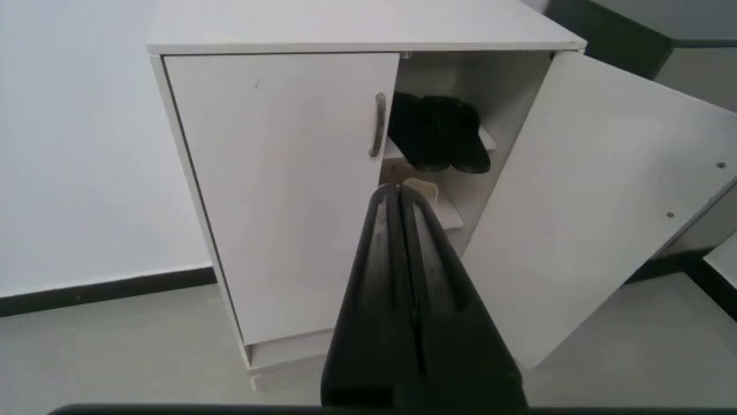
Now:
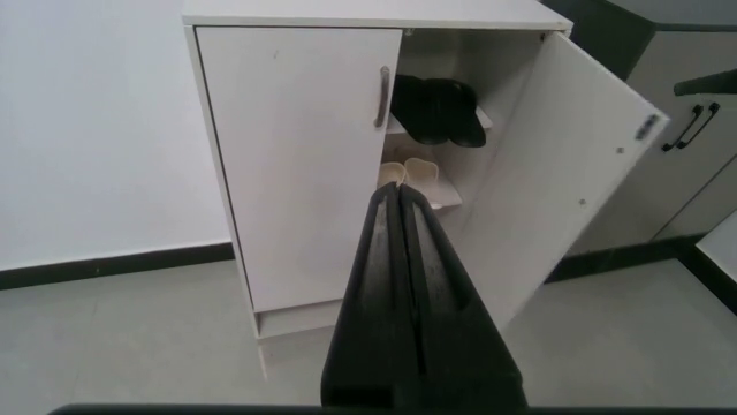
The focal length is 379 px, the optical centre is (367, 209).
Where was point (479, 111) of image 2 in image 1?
[482, 131]
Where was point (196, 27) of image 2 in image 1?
[164, 56]
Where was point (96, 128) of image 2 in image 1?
[70, 153]
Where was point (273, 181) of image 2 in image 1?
[260, 216]
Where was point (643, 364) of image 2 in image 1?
[653, 388]
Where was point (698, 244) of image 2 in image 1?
[706, 258]
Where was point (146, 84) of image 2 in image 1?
[123, 106]
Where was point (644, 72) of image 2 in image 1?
hidden
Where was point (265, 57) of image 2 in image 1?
[246, 86]
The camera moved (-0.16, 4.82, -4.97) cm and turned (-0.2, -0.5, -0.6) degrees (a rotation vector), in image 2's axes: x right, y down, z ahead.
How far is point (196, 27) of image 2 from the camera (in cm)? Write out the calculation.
In image 1: (164, 56)
Lens distortion: small
Corrected for the turn = (164, 56) rotated by (0.2, 0.5, 0.6) degrees = (170, 53)
Disparity in x = 170 - 196 = -26 px
Pixels from centre = 170 - 367 = -197 px
Depth = (focal length * move right - pixels from centre * move ahead) / disparity = (379 * (-0.16) - (-197) * (-4.97)) / (-26) = (-60.64 - 979.09) / (-26) = -1039.73 / (-26) = 40.0 cm
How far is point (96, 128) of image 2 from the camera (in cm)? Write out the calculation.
In image 1: (70, 153)
Lens distortion: small
Corrected for the turn = (70, 153) rotated by (0.2, 0.5, 0.6) degrees = (76, 149)
Disparity in y = 149 - 128 = 21 px
Pixels from centre = 149 - 209 = -60 px
Depth = (focal length * move down - pixels from centre * move ahead) / disparity = (379 * 4.82 - (-60) * (-4.97)) / 21 = (1826.78 - 298.2) / 21 = 1528.58 / 21 = 72.8 cm
